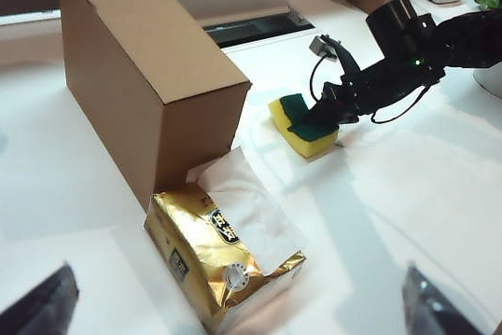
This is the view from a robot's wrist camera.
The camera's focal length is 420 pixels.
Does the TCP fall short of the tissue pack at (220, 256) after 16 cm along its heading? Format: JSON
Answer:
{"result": true}
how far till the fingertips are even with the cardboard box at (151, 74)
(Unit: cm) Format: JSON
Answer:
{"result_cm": 27.0}
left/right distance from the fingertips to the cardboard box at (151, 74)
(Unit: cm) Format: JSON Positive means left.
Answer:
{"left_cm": 10.4}
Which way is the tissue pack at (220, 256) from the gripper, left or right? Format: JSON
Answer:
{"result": "left"}
